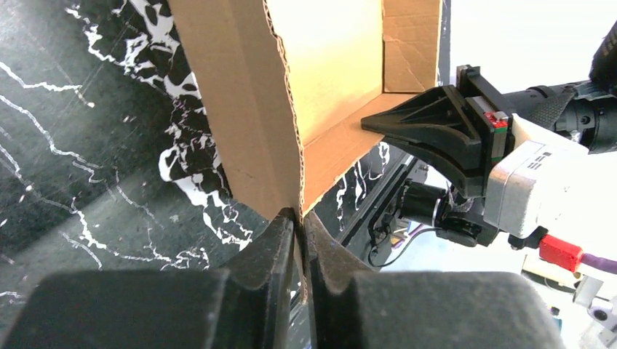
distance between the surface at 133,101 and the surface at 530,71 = 0.627 meters
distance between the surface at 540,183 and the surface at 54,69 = 0.240 meters
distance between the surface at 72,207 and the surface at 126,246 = 0.039 meters
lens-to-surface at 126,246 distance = 0.185 meters
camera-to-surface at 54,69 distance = 0.141 meters
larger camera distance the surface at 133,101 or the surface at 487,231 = The surface at 487,231
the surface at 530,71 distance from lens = 0.538 meters
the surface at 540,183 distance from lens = 0.157 meters
